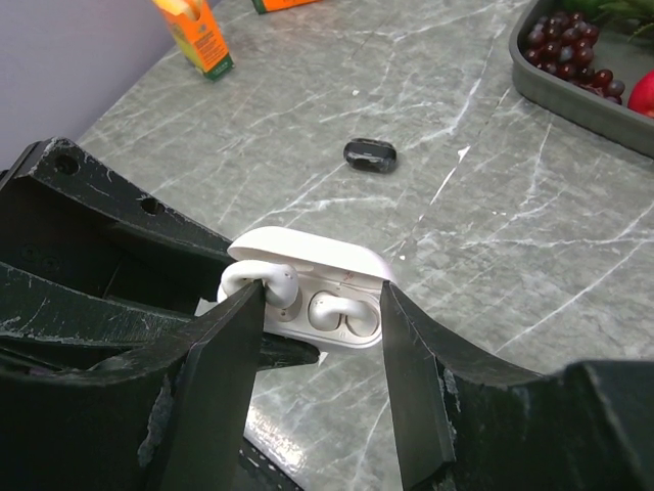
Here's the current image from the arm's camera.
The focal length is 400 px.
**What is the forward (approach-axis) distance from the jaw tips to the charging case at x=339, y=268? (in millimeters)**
about 5 mm

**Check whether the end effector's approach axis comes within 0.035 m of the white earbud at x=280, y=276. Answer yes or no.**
yes

